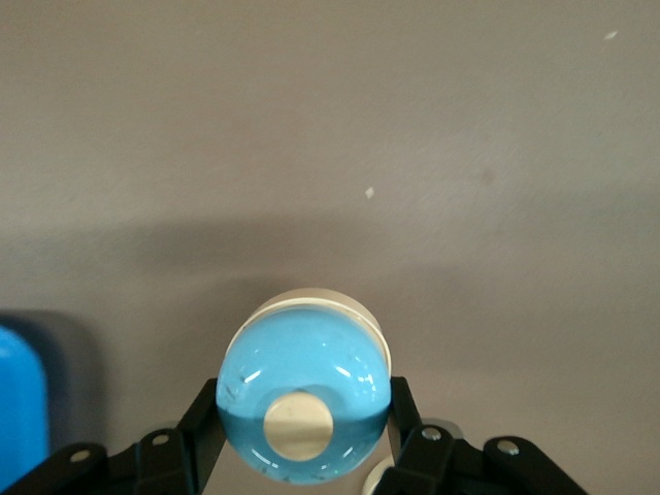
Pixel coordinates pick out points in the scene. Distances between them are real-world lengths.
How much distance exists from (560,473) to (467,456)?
0.023 metres

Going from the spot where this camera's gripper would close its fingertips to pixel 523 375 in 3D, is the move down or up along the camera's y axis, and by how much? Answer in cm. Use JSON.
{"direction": "down", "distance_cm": 2.0}

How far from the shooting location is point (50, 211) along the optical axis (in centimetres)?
24.2

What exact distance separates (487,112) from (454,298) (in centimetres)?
11.3

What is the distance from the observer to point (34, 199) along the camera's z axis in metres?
0.242

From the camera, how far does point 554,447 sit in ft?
0.833

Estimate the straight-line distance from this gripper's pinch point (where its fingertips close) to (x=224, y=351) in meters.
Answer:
0.103

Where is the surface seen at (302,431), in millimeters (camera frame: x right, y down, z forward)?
(-8, 51, 112)

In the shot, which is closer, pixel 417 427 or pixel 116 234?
pixel 417 427

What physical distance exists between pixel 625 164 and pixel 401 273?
5.89 inches

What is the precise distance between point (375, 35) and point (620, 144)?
160 millimetres

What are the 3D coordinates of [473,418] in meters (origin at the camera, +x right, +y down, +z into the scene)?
(0.090, 0.108, 0.252)

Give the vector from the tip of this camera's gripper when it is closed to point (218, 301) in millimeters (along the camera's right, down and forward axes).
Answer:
(-60, -27, 83)

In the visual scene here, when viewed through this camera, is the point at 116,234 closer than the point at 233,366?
No

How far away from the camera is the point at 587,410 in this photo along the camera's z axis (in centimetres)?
25.2

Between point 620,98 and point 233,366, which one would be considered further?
point 620,98

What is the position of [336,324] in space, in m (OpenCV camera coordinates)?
(0.001, 0.023, 0.123)

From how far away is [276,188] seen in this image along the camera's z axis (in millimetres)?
241

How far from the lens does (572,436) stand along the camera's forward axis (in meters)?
0.253

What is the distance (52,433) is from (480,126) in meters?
0.331

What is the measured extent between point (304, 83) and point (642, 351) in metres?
0.267

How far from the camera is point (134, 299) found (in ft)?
0.810

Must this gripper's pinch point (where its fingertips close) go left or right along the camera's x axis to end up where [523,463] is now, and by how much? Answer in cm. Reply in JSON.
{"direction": "right", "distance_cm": 5.8}

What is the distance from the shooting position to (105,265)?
24.5 cm

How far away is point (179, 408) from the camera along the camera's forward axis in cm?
25.3
